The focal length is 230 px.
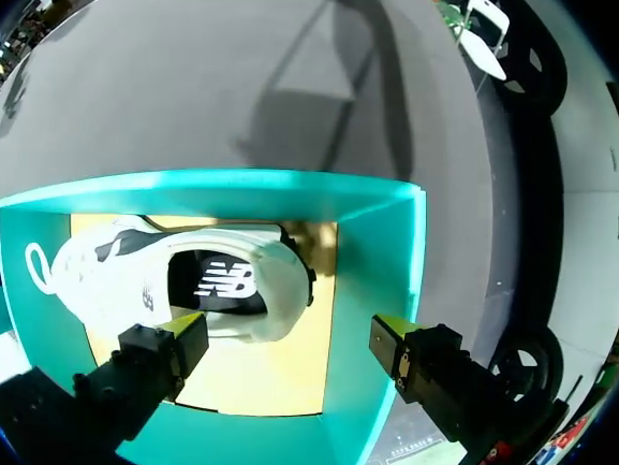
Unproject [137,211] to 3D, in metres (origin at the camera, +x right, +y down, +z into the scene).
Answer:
(-0.159, -0.021, 0.167)

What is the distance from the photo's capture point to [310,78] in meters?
0.229

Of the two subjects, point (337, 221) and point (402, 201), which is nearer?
point (402, 201)

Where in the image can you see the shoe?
(98, 285)

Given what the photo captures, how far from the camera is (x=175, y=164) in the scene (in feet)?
0.689

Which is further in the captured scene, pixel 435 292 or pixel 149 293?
pixel 435 292

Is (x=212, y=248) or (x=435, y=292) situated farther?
(x=435, y=292)

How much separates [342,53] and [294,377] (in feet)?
1.396

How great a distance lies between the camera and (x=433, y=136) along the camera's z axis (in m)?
0.261

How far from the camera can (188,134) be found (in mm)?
210

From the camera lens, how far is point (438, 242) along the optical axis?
26.7 centimetres

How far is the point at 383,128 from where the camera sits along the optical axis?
247 mm

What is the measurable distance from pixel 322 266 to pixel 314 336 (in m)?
0.083

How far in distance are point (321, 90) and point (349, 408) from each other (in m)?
0.341

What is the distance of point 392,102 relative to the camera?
0.248 meters

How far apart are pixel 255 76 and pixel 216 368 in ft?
1.162

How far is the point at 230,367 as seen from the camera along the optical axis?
224mm

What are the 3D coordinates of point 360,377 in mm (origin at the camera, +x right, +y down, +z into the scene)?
(43, 117, 153)
